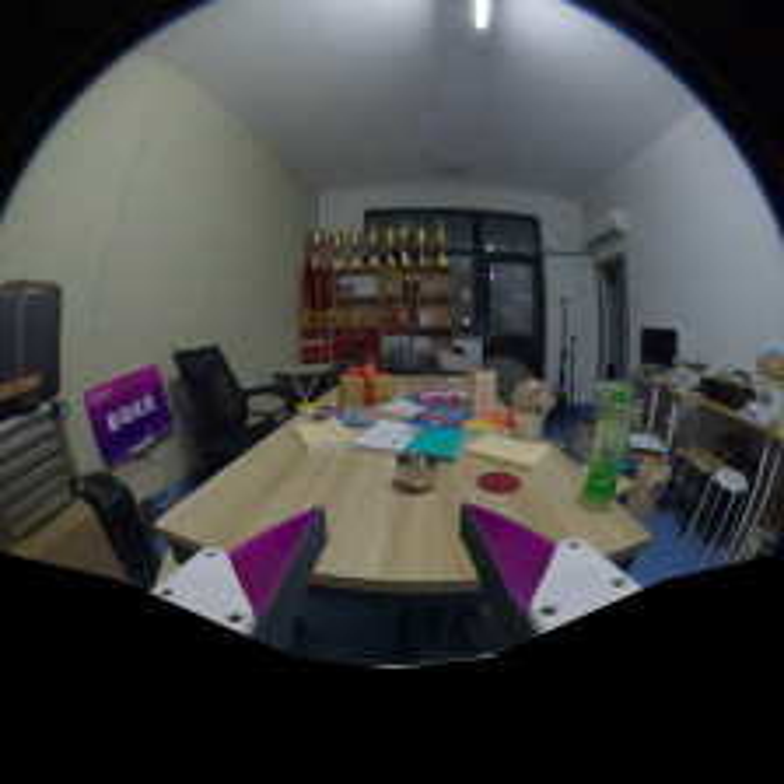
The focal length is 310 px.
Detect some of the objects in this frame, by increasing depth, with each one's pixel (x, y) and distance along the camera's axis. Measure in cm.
green plastic bottle: [614, 421]; 41.3 cm
metal bowl: [418, 470]; 53.8 cm
dark red round coaster: [491, 481]; 58.2 cm
yellow notepad: [516, 453]; 68.9 cm
teal folder: [439, 442]; 76.8 cm
yellow notepad: [327, 432]; 83.6 cm
gold gift box: [351, 390]; 112.8 cm
black office chair: [218, 411]; 149.2 cm
black office chair: [397, 362]; 268.2 cm

